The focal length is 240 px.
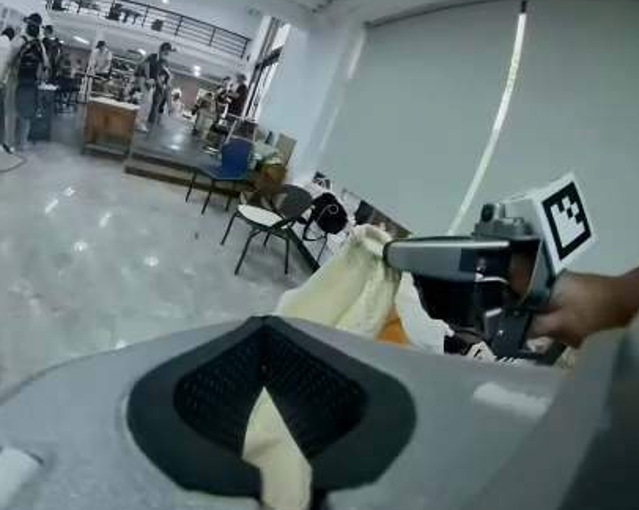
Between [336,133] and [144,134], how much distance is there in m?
2.951

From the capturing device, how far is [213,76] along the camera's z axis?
10.972ft

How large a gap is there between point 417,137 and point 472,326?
176.6cm

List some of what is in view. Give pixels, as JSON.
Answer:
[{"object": "railed mezzanine", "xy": [139, 5]}]

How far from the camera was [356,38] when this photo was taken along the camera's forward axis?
1.995 metres

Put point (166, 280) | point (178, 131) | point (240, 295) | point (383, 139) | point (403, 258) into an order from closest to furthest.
point (403, 258) < point (166, 280) < point (240, 295) < point (383, 139) < point (178, 131)

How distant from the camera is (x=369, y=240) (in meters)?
0.220

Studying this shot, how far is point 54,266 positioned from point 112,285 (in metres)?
0.375

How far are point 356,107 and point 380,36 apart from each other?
2.699ft

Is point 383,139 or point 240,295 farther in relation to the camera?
point 383,139

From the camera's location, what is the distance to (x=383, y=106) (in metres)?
1.866

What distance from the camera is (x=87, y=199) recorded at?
138.9cm

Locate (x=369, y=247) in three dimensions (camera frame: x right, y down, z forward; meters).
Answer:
(0.045, -0.006, 0.219)

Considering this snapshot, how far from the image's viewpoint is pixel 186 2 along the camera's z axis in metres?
2.270

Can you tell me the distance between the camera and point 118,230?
135.6 cm

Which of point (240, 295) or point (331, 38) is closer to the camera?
point (240, 295)

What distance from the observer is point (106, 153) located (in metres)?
2.162

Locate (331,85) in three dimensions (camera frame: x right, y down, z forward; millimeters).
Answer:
(201, -1812, 2192)
